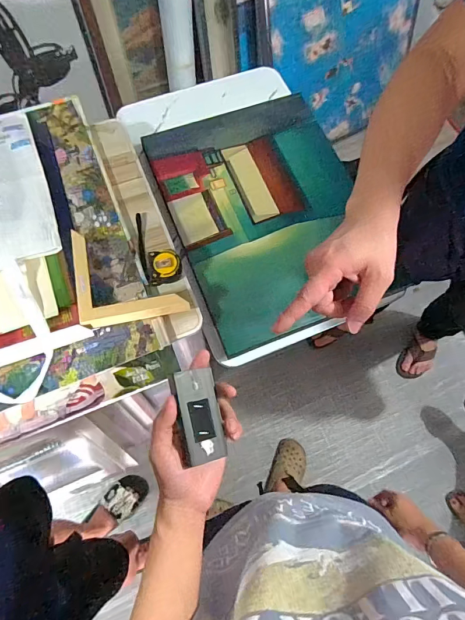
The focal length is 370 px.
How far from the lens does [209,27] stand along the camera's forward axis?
143.6 cm

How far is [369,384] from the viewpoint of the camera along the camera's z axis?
4.862 ft

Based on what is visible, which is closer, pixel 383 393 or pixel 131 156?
pixel 131 156

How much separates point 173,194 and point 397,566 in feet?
2.649

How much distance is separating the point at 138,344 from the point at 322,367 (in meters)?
0.983

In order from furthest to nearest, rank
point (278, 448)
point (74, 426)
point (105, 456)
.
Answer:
1. point (278, 448)
2. point (105, 456)
3. point (74, 426)

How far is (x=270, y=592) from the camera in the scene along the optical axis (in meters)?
0.340

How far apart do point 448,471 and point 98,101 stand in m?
1.948

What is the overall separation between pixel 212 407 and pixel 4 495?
592 mm

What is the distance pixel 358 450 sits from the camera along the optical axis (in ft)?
4.642

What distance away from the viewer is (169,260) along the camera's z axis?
755 mm

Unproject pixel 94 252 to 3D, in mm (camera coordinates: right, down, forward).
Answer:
(-290, -121, 777)

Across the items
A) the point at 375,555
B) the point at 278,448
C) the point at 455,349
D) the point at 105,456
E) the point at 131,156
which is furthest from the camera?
the point at 455,349

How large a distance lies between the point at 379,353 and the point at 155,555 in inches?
52.38

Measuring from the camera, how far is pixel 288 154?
0.953m

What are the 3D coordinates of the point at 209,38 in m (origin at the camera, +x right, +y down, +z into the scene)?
(-0.091, -1.078, 1.468)

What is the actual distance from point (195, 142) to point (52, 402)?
71.4 cm

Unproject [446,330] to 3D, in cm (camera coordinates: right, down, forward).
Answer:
(77.8, 7.5, 134.3)

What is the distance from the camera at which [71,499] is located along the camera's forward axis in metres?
1.235

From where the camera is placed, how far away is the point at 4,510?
0.701 metres

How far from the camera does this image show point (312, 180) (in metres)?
0.923

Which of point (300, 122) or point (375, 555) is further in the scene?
point (300, 122)

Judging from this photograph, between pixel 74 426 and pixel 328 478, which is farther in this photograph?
pixel 328 478
